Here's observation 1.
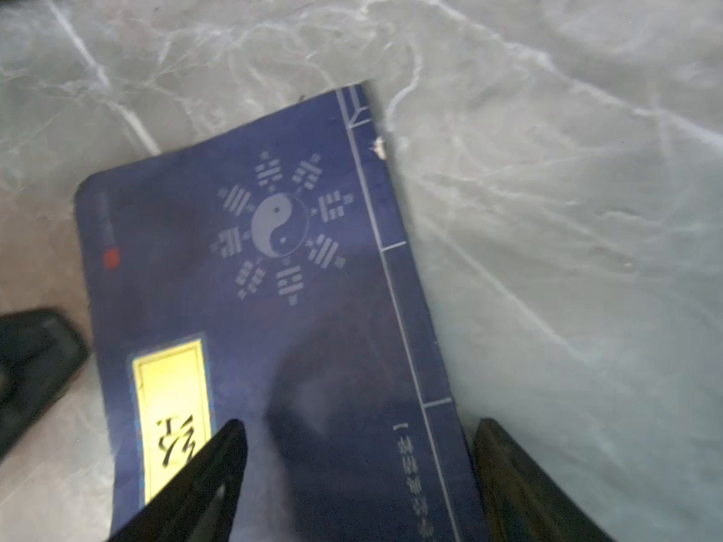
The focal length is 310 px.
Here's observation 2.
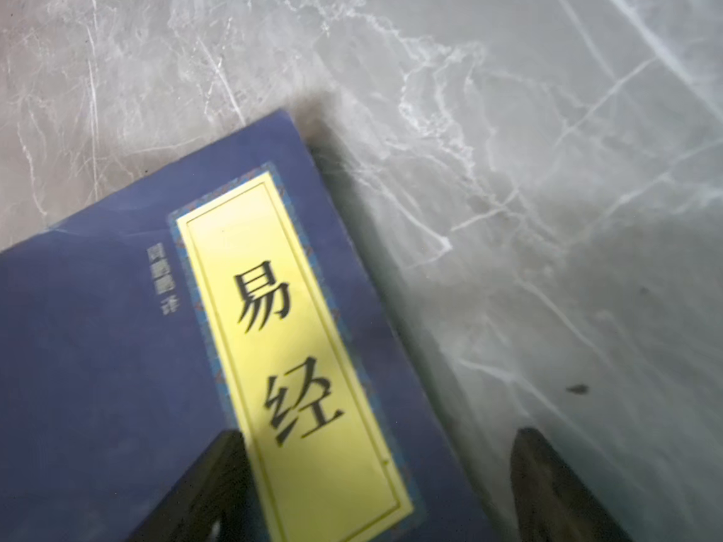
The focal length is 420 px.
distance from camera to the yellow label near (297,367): 11 cm
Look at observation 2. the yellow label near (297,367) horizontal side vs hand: left
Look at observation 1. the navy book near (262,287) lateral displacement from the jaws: 4 cm left
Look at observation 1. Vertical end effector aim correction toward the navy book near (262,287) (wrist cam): up
